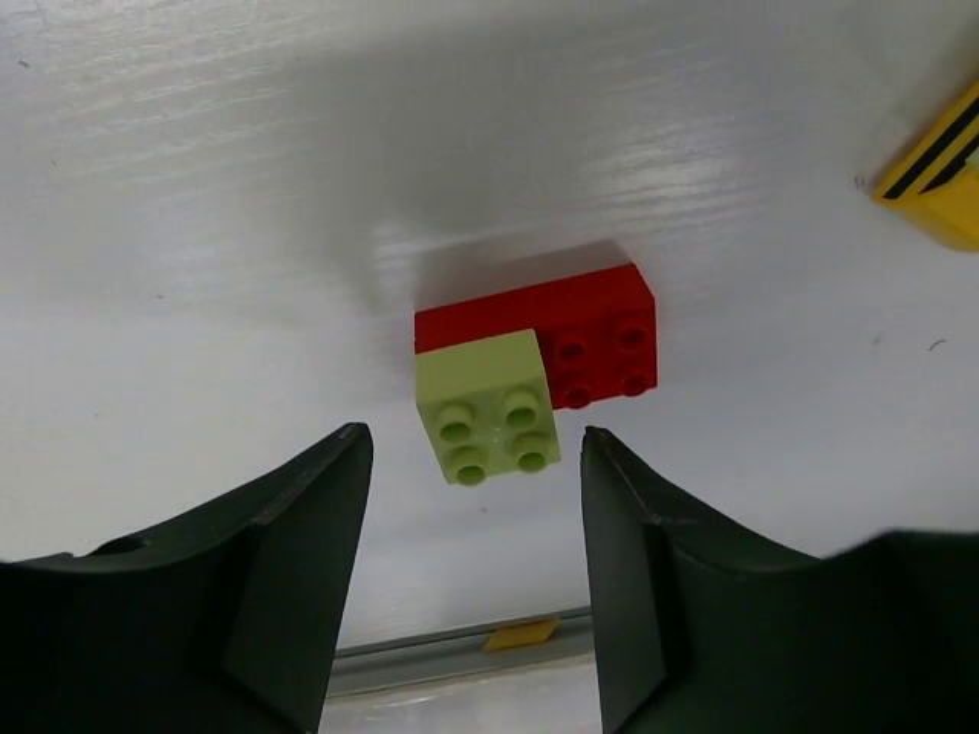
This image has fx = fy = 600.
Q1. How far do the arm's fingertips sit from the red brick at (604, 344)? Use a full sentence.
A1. The gap from the gripper tips to the red brick at (604, 344) is around 1.8 inches.

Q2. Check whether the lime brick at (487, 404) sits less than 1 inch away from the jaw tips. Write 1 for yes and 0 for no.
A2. 1

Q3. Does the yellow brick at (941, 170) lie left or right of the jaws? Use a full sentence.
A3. In the photo, the yellow brick at (941, 170) is found to the right of the gripper.

